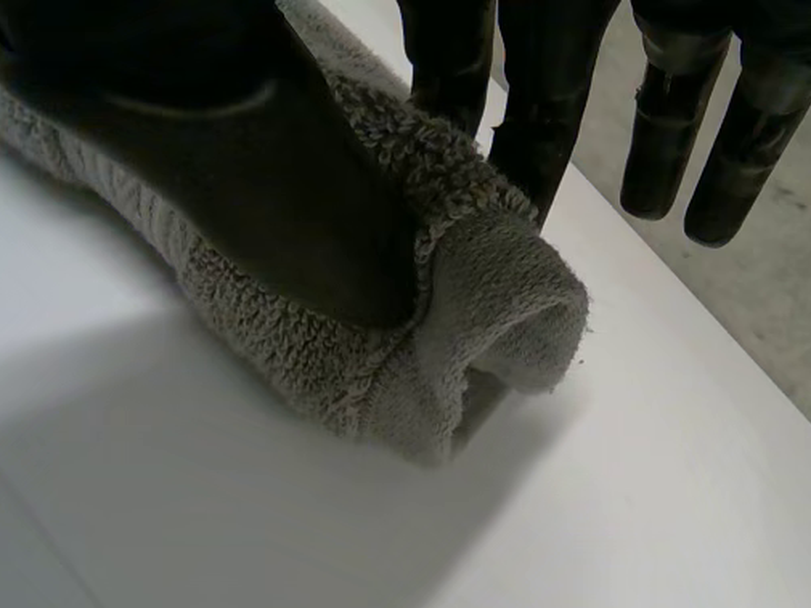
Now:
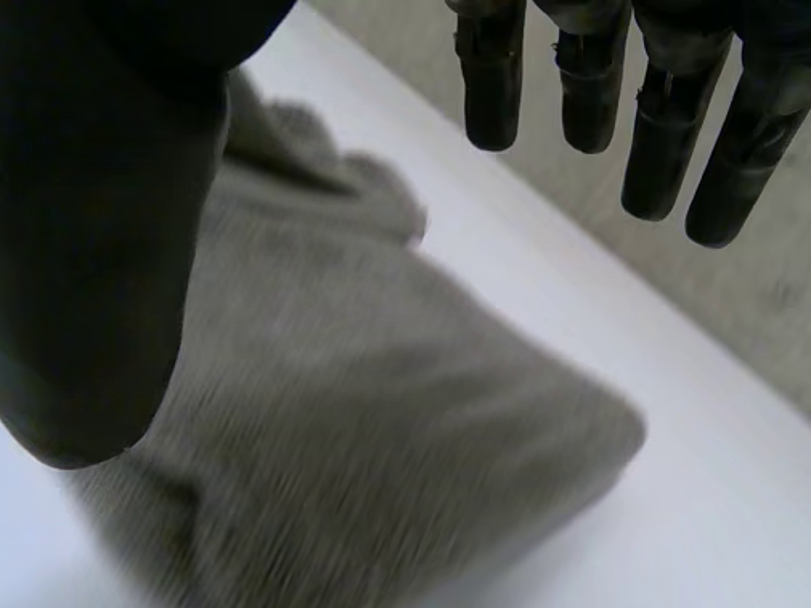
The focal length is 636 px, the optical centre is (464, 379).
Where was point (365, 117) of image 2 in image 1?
out of view
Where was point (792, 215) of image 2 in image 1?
out of view
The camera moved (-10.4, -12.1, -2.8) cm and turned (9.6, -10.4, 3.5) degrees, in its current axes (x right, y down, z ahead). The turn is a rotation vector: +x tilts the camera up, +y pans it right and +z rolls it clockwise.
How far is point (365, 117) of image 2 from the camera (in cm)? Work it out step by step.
In image 1: out of view, so can't triangulate
Depth by eye ≈ 62.0 cm
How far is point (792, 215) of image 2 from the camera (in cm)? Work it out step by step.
In image 1: out of view, so can't triangulate
Depth by eye ≈ 57.3 cm
